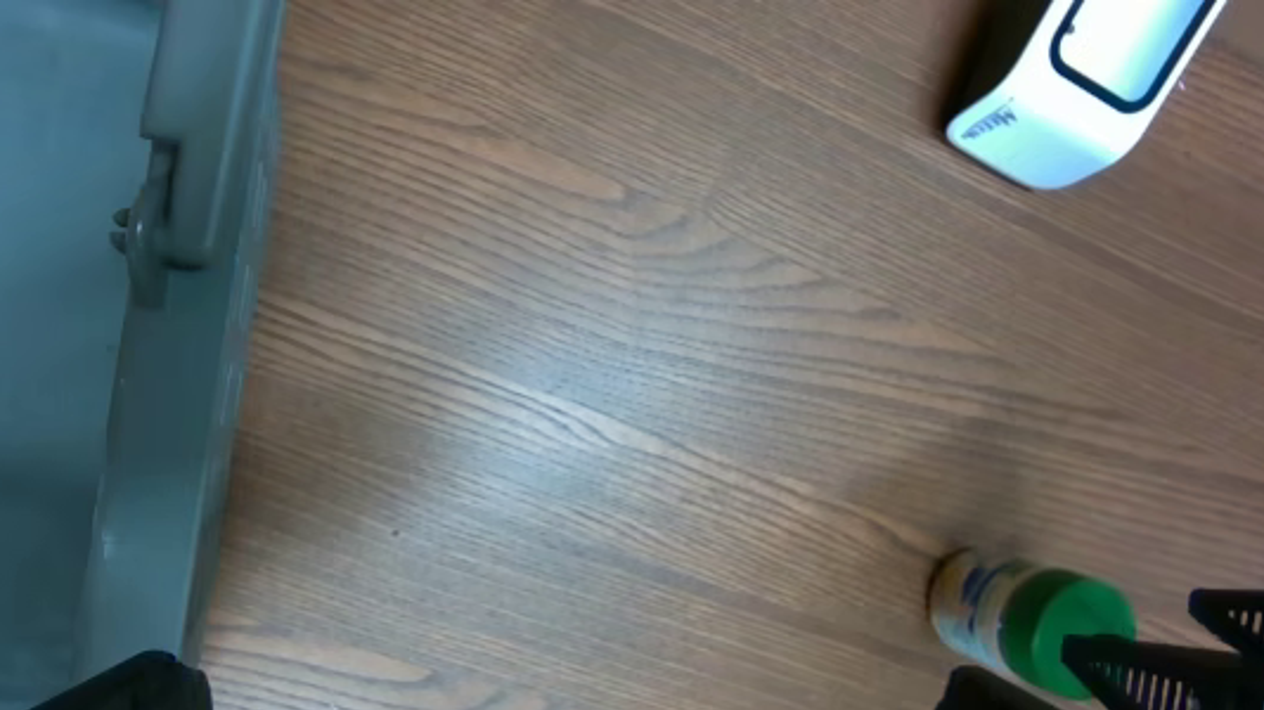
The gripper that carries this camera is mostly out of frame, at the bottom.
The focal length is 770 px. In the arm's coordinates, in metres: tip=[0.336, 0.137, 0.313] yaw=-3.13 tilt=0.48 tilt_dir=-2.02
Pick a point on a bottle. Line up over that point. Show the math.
Bottle: at (1011, 607)
Where the gripper would land: (423, 474)
Offset right in the picture ≈ 0.315 m
Offset up in the picture ≈ -0.069 m
Picture right, in the arm's axes = (cos(yaw), sin(yaw)) = (cos(-3.13), sin(-3.13)) = (-1.000, -0.012)
Picture up, in the arm's axes = (-sin(yaw), cos(yaw)) = (0.012, -1.000)
Move = offset right × picture right + offset up × picture up = 0.315 × (-1.000, -0.012) + (-0.069) × (0.012, -1.000) = (-0.316, 0.065) m
Goal = tip + move = (0.336, 0.137) + (-0.316, 0.065) = (0.020, 0.202) m
Length of the move = √((-0.316)² + 0.065²) = 0.323 m
Lined up before the move (within 0.02 m)? 0.323 ≥ 0.02, so no
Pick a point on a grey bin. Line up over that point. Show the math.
Grey bin: at (27, 356)
Where the gripper would land: (423, 474)
Offset right in the picture ≈ -0.185 m
Offset up in the picture ≈ 0.058 m
Picture right, in the arm's axes = (cos(yaw), sin(yaw)) = (cos(-3.13), sin(-3.13)) = (-1.000, -0.012)
Picture up, in the arm's axes = (-sin(yaw), cos(yaw)) = (0.012, -1.000)
Move = offset right × picture right + offset up × picture up = -0.185 × (-1.000, -0.012) + 0.058 × (0.012, -1.000) = (0.186, -0.056) m
Goal = tip + move = (0.336, 0.137) + (0.186, -0.056) = (0.522, 0.081) m
Length of the move = √(0.186² + (-0.056)²) = 0.194 m
Lined up before the move (within 0.02 m)? 0.194 ≥ 0.02, so no
